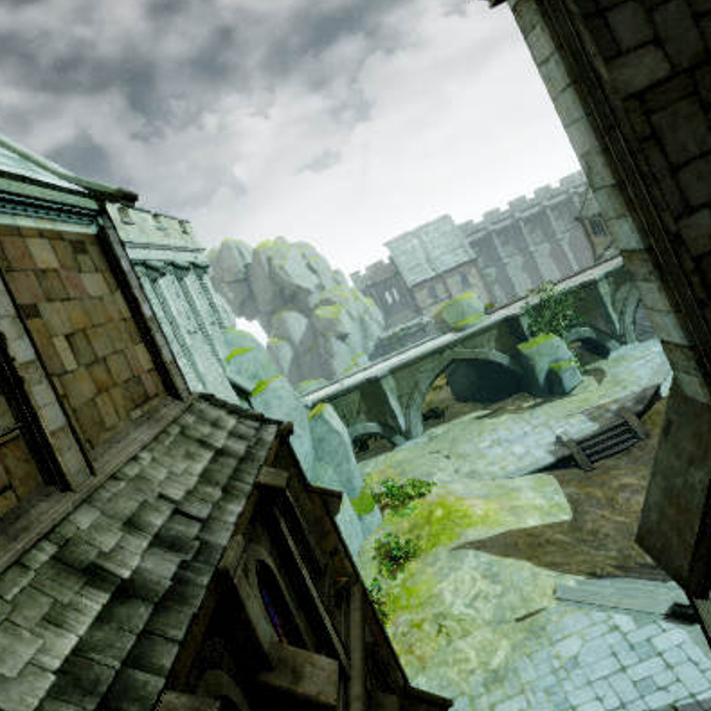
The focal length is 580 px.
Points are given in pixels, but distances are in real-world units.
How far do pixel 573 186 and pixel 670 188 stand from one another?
71867 millimetres

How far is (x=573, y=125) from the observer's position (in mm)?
5902

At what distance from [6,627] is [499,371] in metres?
34.9

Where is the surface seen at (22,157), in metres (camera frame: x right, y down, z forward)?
(-6.14, -3.65, 10.00)

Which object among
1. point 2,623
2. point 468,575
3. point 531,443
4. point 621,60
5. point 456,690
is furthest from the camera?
point 531,443

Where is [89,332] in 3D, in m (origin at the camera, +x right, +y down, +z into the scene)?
(-4.09, -0.39, 8.72)

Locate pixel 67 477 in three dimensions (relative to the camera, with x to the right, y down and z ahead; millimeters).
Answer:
(-3258, 1340, 6637)

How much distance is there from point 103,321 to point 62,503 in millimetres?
3738

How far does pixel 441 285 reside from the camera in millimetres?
67725

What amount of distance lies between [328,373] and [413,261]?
55.0 feet

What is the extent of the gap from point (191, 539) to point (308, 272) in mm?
62973

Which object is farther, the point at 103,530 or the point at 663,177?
the point at 103,530

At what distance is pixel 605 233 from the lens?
169 ft

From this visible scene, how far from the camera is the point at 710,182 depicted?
18.1 ft

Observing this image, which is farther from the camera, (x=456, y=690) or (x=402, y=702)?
(x=456, y=690)

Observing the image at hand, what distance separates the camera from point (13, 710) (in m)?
4.21

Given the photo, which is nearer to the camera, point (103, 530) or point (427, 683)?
point (103, 530)

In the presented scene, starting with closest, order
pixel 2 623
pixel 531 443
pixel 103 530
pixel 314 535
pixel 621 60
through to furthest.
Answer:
1. pixel 2 623
2. pixel 621 60
3. pixel 103 530
4. pixel 314 535
5. pixel 531 443

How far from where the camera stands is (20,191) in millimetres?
7742

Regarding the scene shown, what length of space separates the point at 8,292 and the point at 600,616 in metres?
17.3

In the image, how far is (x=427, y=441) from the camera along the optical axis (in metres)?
36.4

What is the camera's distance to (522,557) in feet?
69.0

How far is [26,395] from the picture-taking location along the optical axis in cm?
646
